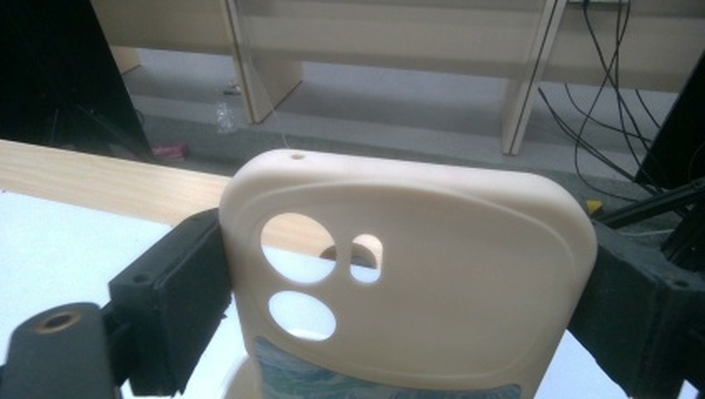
camera range to the spot at 404,349 - 8.5cm.
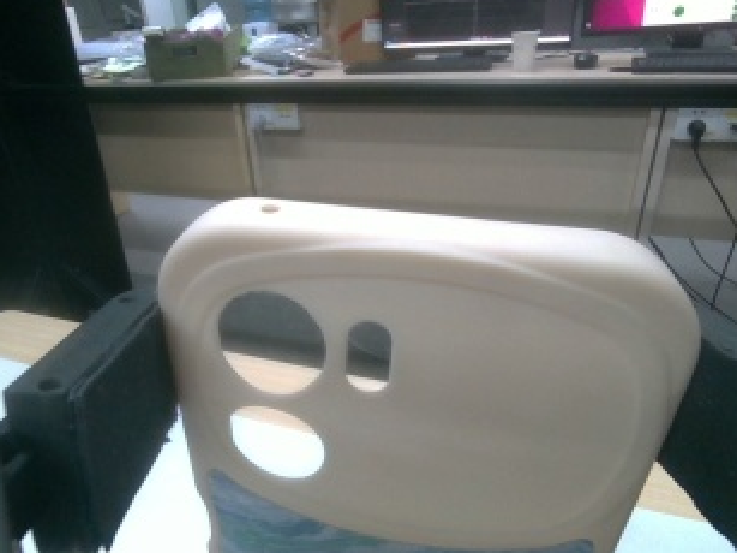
camera range to the spot at 474,522 - 8.6cm.
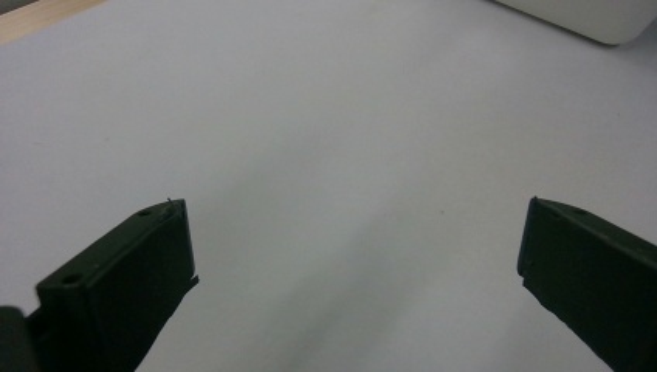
camera range to the spot at 58,248 - 18.3cm.
